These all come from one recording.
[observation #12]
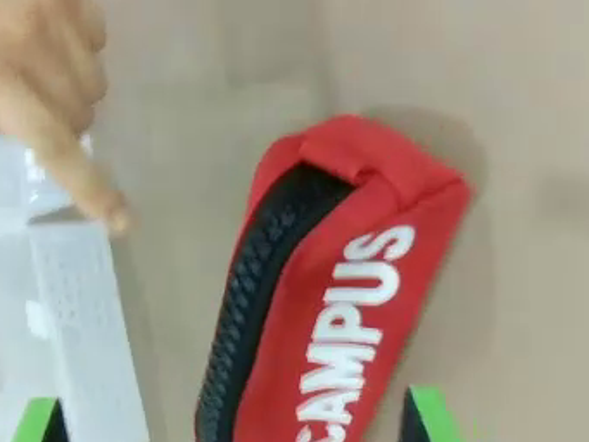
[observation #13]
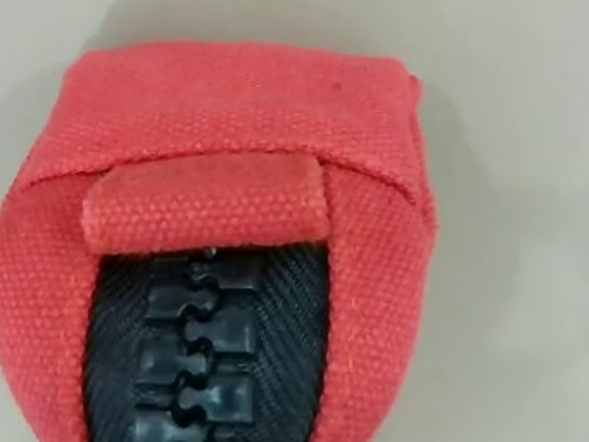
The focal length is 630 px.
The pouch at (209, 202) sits 72 millimeters from the camera.
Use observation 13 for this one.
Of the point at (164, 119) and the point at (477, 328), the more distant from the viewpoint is the point at (477, 328).
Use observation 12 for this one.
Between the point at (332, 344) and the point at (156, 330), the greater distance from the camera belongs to the point at (156, 330).
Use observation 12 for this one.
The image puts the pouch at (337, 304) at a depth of 301 millimeters.
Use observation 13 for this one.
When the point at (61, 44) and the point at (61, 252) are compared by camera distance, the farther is the point at (61, 44).
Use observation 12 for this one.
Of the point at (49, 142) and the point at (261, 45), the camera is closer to the point at (49, 142).
